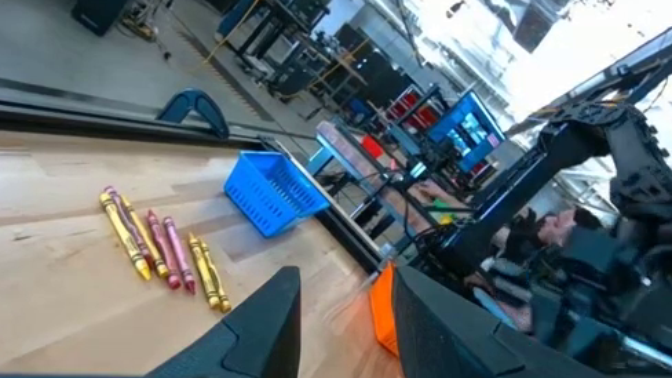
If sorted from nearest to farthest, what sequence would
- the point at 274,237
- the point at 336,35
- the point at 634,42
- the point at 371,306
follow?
the point at 274,237, the point at 371,306, the point at 634,42, the point at 336,35

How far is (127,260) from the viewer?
342mm

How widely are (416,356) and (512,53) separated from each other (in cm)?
465.1

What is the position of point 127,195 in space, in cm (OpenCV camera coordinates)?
(-19.5, 0.6, 40.6)

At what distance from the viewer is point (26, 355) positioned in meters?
0.227

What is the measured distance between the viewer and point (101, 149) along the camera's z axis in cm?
42.9

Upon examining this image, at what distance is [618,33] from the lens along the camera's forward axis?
3.577 metres

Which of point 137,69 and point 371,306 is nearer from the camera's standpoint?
point 371,306

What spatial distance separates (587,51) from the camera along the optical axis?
3.836m

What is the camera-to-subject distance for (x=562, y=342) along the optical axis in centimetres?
40.6

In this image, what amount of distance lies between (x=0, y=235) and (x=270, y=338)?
0.951 feet

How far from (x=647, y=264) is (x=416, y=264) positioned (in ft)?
1.200

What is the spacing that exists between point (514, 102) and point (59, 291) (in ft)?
14.988

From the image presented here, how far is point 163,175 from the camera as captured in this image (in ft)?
1.588

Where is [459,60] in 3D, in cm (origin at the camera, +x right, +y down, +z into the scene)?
(116.4, -122.0, 437.5)

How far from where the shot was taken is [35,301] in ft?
0.834

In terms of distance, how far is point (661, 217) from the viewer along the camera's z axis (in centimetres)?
44.0

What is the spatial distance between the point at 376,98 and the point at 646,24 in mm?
2203

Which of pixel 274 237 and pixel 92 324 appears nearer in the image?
pixel 92 324

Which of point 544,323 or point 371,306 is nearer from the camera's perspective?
point 544,323

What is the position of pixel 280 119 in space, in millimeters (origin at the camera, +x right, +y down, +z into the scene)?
(-612, -747, 4848)

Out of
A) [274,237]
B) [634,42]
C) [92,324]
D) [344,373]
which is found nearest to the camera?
[92,324]

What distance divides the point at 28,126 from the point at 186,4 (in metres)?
5.220
